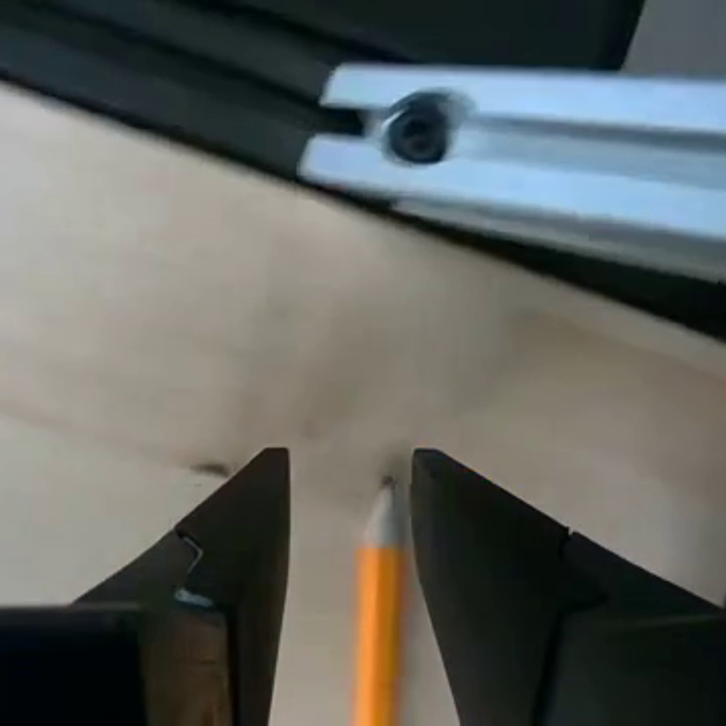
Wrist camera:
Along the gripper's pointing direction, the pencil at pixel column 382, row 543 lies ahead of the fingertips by 0.3in.
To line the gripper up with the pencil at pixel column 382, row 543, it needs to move 0.2in to the right.
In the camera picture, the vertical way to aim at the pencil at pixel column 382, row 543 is down.
